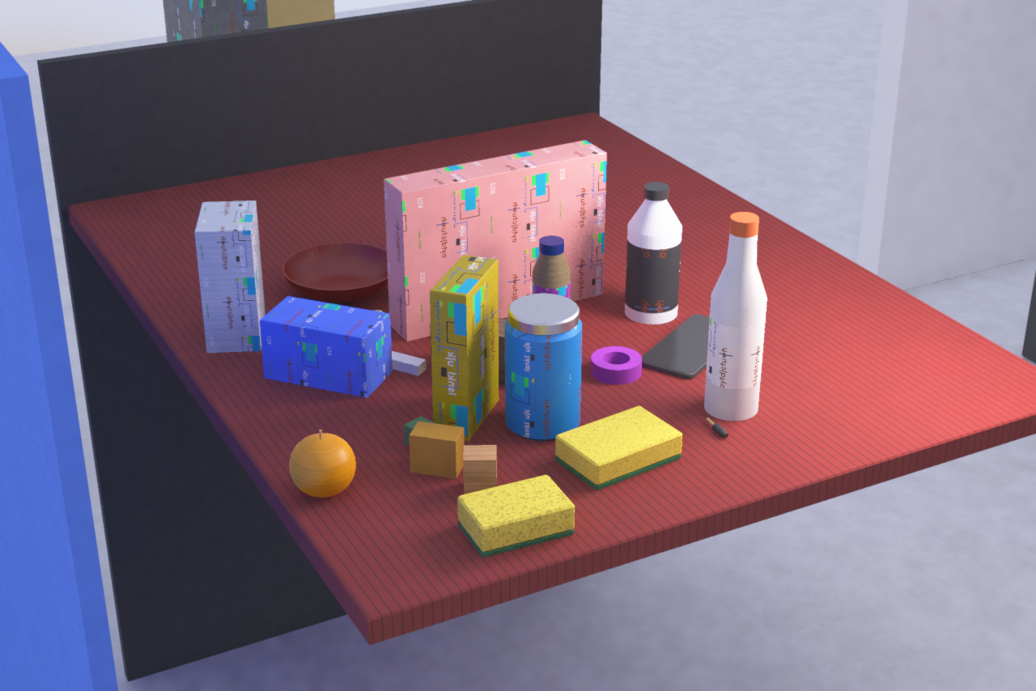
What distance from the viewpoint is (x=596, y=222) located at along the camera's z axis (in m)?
1.988

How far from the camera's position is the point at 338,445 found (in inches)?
62.74

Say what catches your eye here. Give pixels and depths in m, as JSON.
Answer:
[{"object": "block", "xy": [479, 468], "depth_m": 1.596}, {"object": "sponge", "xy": [515, 515], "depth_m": 1.521}]

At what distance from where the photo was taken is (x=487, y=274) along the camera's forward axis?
66.40 inches

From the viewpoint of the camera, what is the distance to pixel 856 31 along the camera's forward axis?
6.199m

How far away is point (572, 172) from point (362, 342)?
1.189ft

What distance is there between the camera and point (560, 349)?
5.444 ft

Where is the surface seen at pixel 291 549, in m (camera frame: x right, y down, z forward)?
(-0.394, 0.356, 2.754)

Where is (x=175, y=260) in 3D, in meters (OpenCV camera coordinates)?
(-0.462, -0.115, 2.136)

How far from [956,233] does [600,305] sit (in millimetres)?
2332

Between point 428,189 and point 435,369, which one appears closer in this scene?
point 435,369

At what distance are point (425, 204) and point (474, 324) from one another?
241mm

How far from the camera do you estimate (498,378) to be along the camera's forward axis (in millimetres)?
1823

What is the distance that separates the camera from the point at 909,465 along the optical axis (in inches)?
67.00

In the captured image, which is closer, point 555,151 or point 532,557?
point 532,557

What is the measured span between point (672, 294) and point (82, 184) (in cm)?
91.3

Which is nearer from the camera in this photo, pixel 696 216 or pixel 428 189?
pixel 428 189

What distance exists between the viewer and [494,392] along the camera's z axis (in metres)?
1.772
